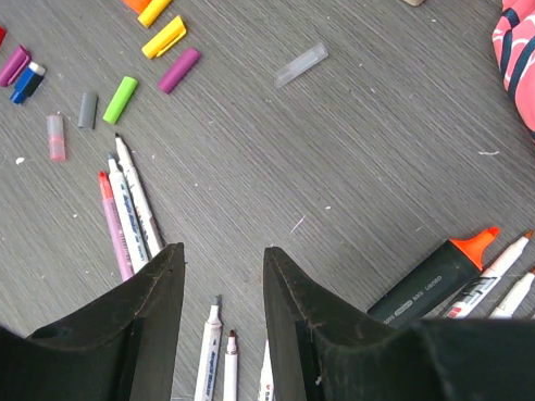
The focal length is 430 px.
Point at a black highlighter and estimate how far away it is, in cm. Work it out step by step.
Position in the image: (431, 276)
Edges: (424, 261), (453, 293)
Size in the image = √((453 − 424)² + (293 − 261)²) = 43 px
Actual size ≈ 2.6 cm
Depth = focal length × actual size / size in the image = 430 × 2.6 / 43 = 26.0 cm
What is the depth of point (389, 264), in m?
0.294
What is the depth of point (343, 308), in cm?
9.0
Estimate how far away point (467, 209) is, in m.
0.284
